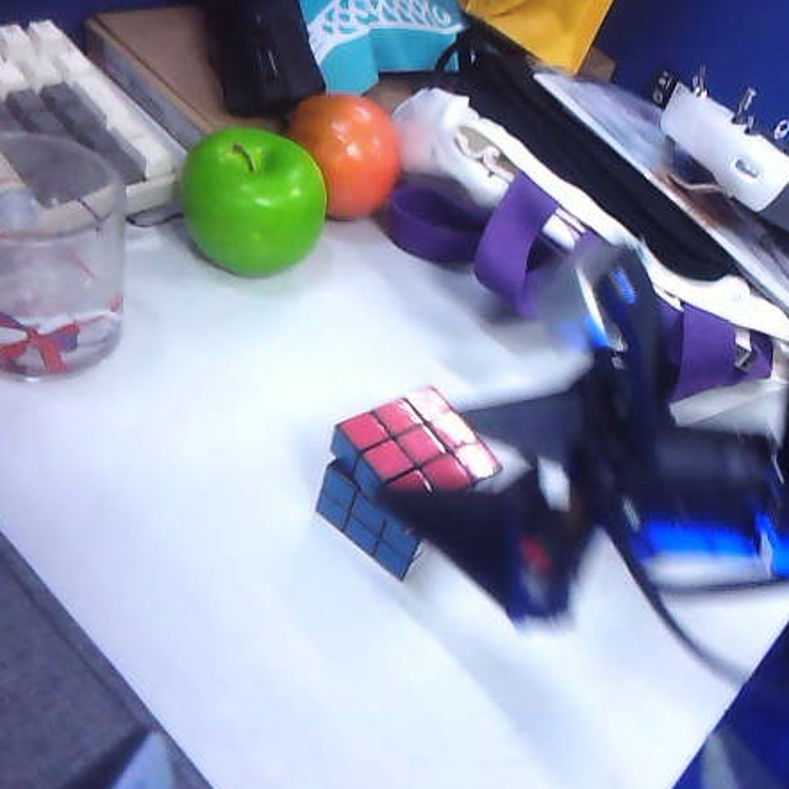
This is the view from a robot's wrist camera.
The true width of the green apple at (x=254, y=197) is 7.7 centimeters.
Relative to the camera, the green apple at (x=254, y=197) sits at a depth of 44.0 centimeters.
